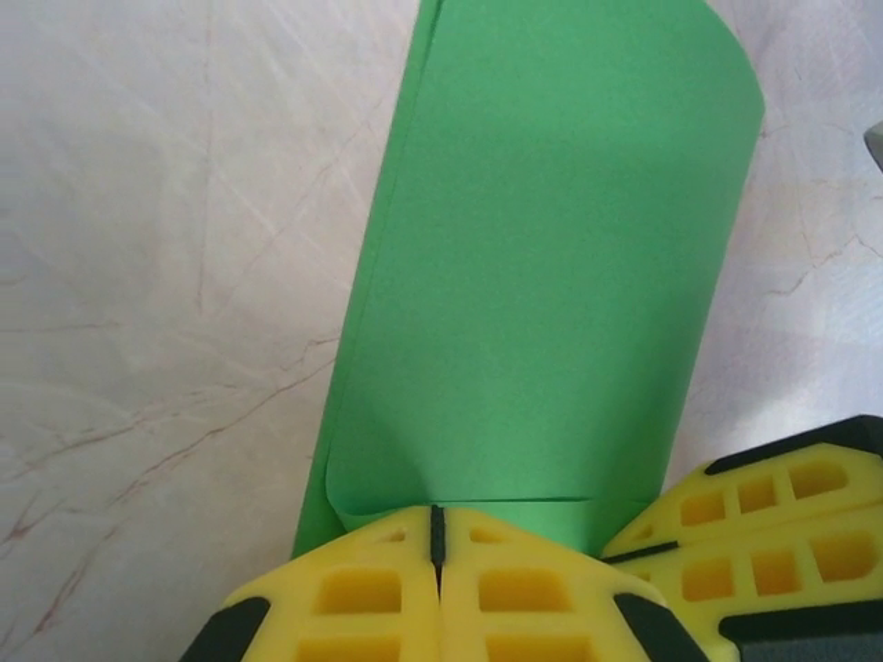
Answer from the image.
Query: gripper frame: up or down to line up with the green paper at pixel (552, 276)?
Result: You'd move up.
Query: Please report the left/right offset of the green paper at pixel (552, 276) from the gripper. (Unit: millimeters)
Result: Approximately 22 millimeters right.
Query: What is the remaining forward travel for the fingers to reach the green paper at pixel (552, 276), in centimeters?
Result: Around 2.9 centimeters to go.
